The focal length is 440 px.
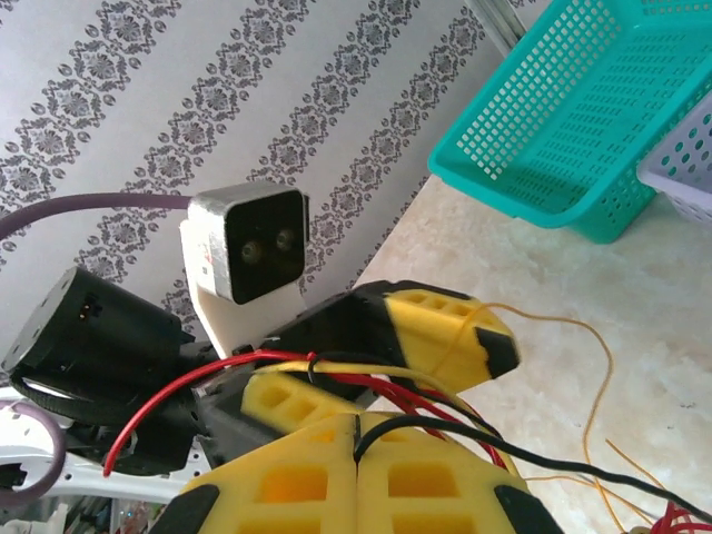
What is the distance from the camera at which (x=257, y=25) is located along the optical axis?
24.64 inches

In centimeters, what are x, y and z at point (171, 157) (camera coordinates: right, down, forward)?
(-26.8, -16.6, 63.3)

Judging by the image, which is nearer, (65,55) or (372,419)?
(372,419)

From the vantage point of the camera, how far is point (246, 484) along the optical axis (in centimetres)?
6.4

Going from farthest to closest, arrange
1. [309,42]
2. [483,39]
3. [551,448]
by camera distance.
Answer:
[483,39], [309,42], [551,448]

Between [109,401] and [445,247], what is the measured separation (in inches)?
19.63

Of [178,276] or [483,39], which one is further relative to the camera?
[483,39]

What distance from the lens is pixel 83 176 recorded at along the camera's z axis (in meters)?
0.59

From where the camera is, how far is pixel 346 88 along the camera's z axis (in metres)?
0.71

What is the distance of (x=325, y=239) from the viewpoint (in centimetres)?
78.0

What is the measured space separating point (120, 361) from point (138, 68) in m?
0.52

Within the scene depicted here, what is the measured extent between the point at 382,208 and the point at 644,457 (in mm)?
568

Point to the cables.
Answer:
[335, 371]

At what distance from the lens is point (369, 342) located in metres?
0.22

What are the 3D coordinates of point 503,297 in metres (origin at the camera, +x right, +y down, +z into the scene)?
(0.172, 0.030, 0.512)

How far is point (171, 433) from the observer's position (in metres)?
0.25

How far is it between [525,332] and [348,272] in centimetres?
40.9

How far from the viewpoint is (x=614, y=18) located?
0.56 meters
